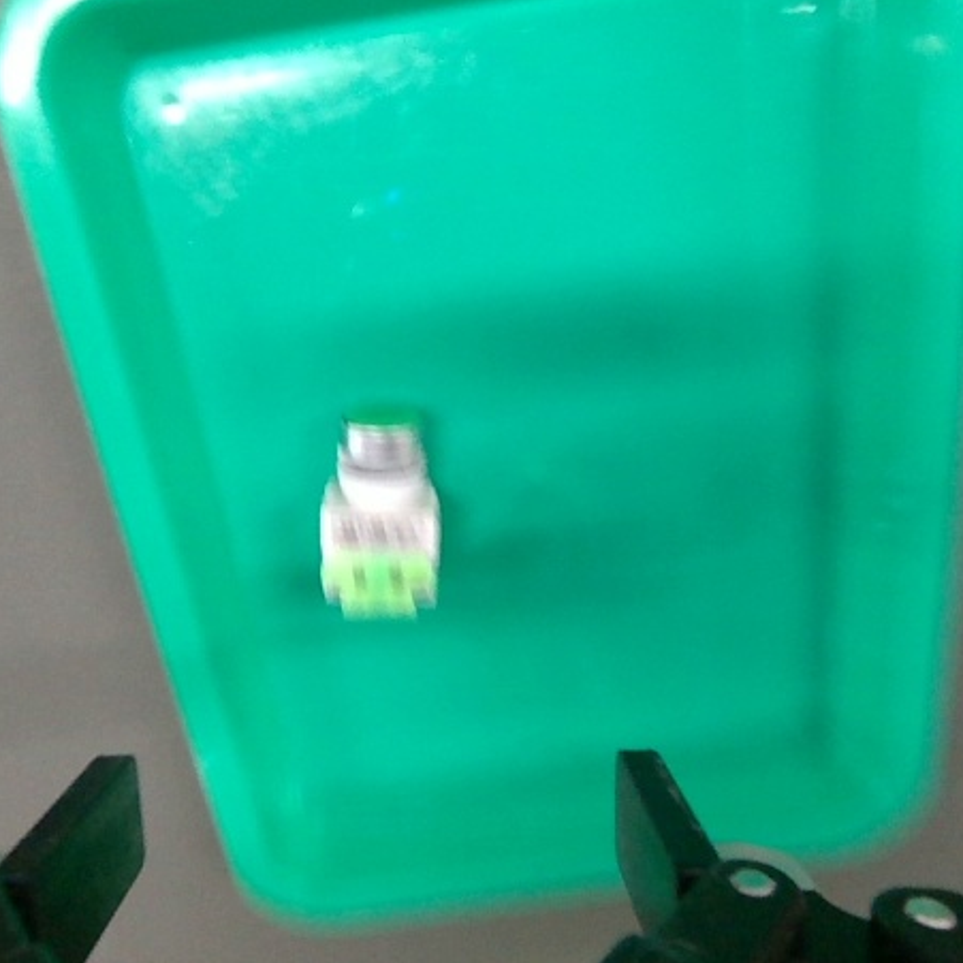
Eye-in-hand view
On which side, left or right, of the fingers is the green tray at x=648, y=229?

Right.

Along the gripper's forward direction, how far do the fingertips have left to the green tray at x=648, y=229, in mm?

105 millimetres.

